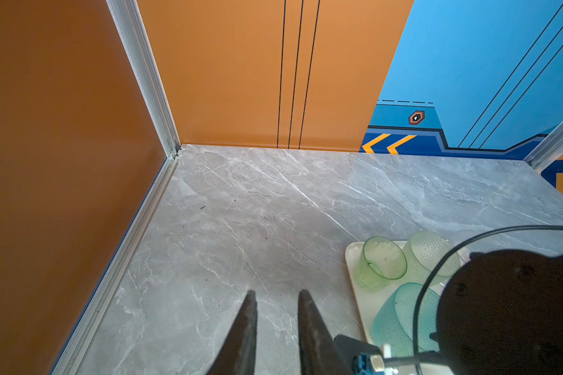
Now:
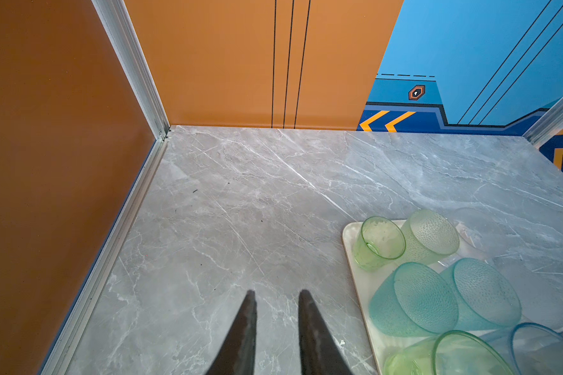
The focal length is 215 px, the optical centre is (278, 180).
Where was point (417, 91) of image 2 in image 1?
[417, 116]
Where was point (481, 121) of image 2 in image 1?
[481, 145]
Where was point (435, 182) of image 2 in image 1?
[436, 204]
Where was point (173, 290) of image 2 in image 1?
[178, 304]
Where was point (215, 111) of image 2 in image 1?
[224, 132]
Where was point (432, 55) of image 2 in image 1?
[430, 84]
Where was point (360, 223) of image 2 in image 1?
[362, 243]
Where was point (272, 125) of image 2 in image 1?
[277, 145]
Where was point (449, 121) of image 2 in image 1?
[450, 145]
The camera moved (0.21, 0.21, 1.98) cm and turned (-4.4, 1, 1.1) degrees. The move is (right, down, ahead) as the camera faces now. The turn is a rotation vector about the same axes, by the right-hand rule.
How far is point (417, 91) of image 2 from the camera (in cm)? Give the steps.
Match in image 1: (417, 116)
Lens distortion: small, but non-square pixels can throw off triangulation
Estimated depth: about 61.4 cm
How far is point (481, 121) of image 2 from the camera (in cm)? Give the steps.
Match in image 1: (481, 145)
Lens distortion: small
With the camera's turn undone = (481, 145) rotated by (4.4, -1, -1.1) degrees = (476, 125)
Parallax in x = 476 - 481 = -5 px, too small to triangulate
Estimated depth: about 68.8 cm
